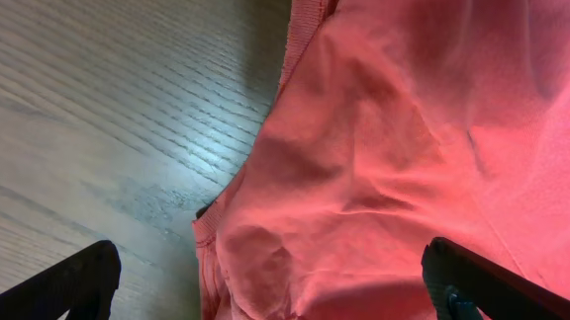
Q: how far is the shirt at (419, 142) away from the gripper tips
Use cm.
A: 10.2 cm
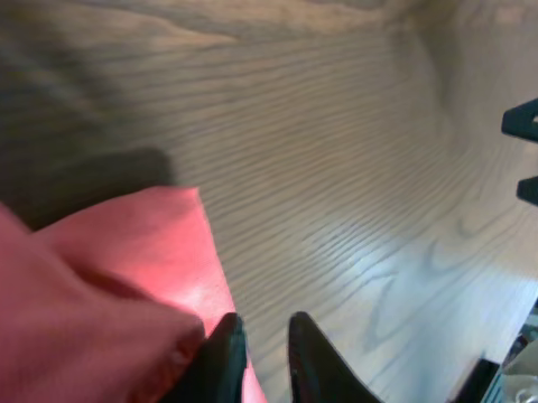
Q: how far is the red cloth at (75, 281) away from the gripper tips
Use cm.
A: 7.0 cm
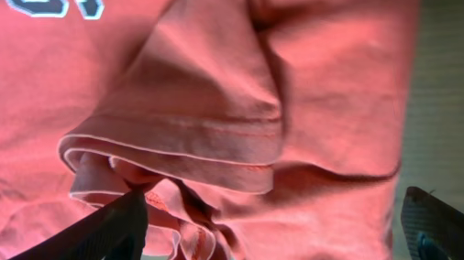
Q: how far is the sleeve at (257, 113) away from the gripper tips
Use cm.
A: 5.3 cm
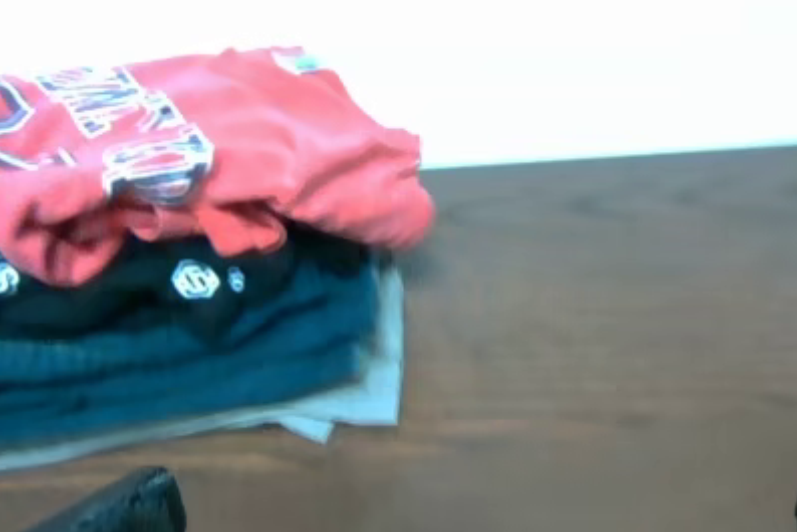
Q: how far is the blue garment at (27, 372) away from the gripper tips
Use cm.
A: 27.4 cm
